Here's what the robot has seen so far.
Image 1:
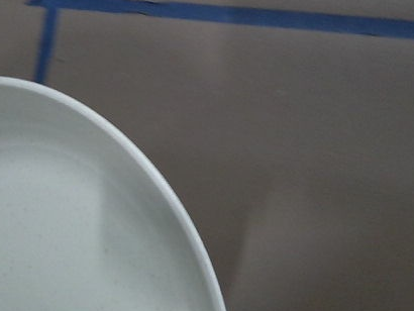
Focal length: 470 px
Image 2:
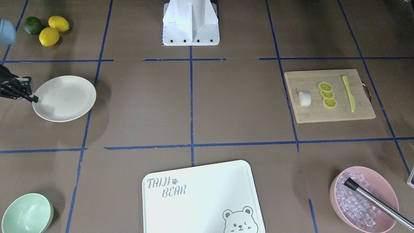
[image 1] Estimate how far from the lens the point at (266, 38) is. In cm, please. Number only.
25.1
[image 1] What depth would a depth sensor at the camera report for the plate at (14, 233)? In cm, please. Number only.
19.4
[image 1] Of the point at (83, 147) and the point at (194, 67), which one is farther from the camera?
point at (194, 67)
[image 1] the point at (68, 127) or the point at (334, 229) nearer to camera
point at (68, 127)
